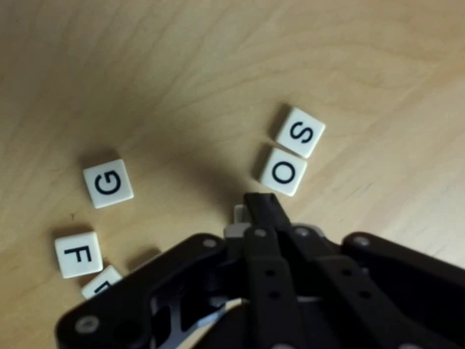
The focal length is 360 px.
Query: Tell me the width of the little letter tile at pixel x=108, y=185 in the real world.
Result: about 19 millimetres
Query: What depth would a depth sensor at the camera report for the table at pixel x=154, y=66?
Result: about 165 millimetres
